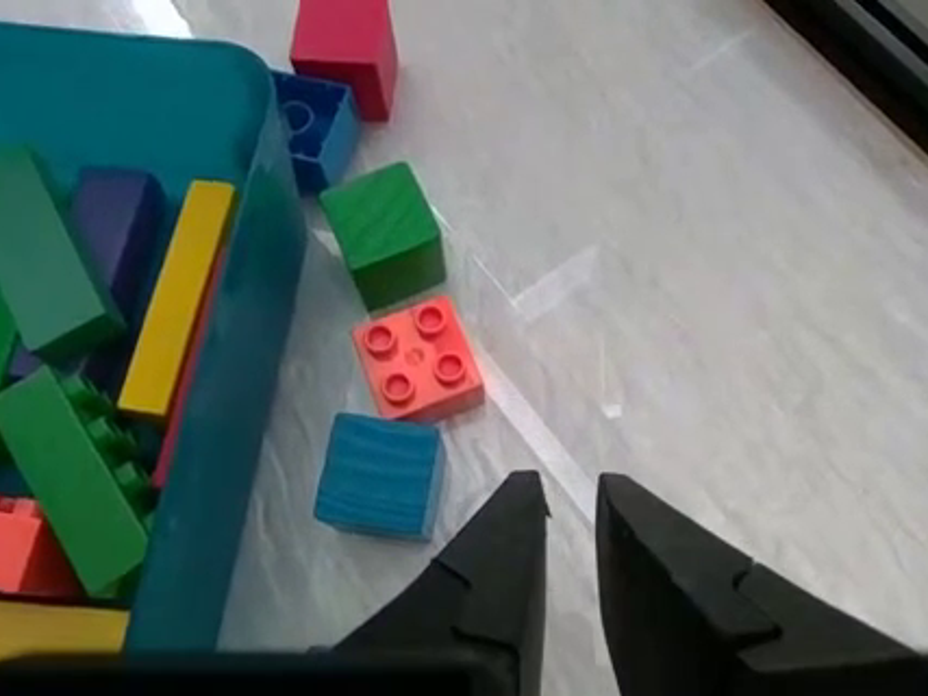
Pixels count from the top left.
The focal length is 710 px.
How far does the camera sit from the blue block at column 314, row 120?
23.5 cm.
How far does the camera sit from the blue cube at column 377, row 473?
19.2 cm.
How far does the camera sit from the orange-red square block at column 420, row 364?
21.6 cm.
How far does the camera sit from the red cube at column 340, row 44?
23.7 cm.
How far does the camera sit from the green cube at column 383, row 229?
21.6 cm.
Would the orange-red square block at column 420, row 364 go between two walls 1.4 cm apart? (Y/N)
N.
